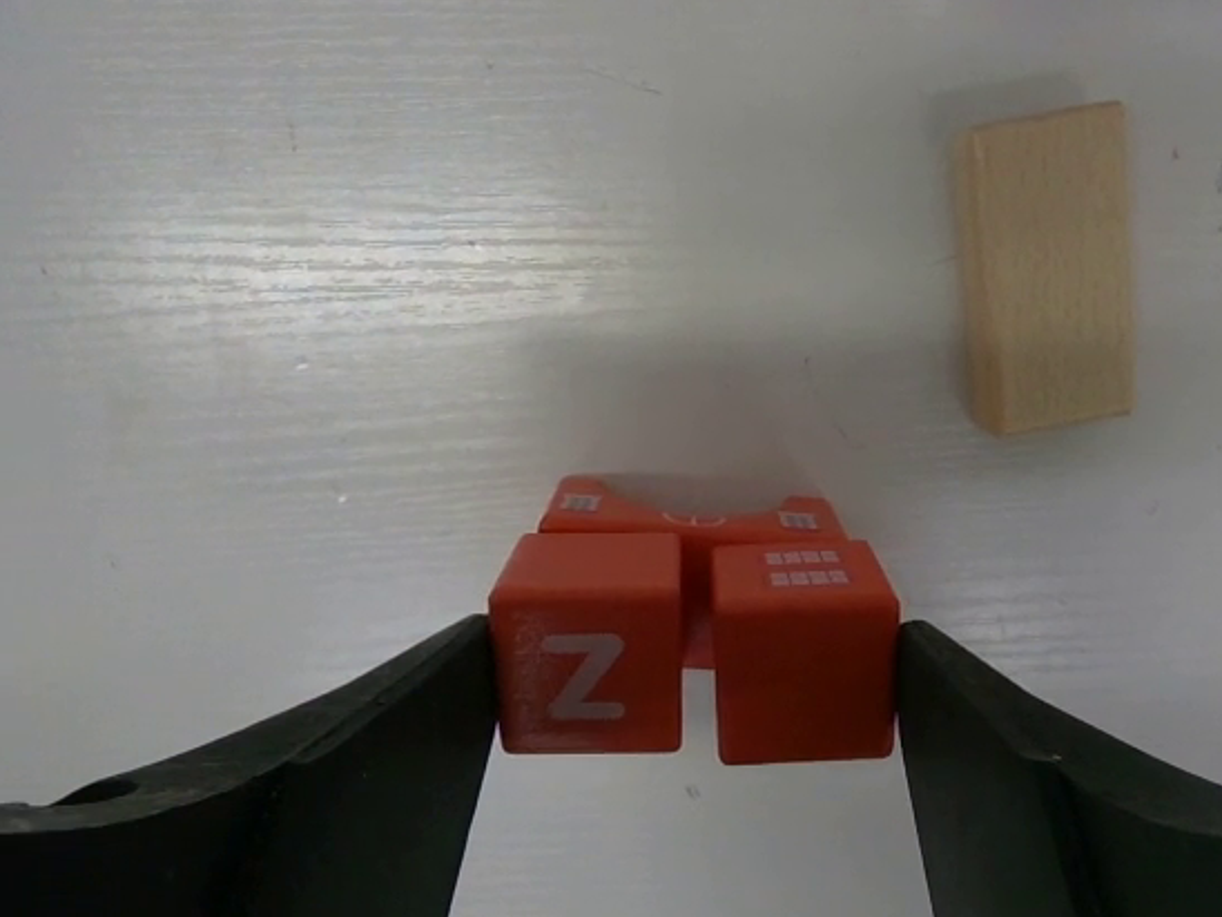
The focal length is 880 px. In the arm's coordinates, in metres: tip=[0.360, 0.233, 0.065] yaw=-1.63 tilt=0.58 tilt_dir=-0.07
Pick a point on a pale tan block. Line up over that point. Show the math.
Pale tan block: pixel (1044, 266)
Going straight down, the gripper lands at: (694, 639)
Offset right in the image ≈ 0.066 m
Offset up in the image ≈ 0.061 m
Image right, in the arm's axes = (cos(yaw), sin(yaw)) = (cos(-1.63), sin(-1.63)) = (-0.059, -0.998)
Image up, in the arm's axes = (-sin(yaw), cos(yaw)) = (0.998, -0.059)
Move = offset right * image right + offset up * image up = 0.066 * (-0.059, -0.998) + 0.061 * (0.998, -0.059) = (0.057, -0.069) m
Target = tip + move = (0.360, 0.233) + (0.057, -0.069) = (0.417, 0.164) m
Distance to move = sqrt(0.057^2 + (-0.069)^2) = 0.089 m
Already lined up (within 0.02 m)? 0.089 >= 0.02, so no
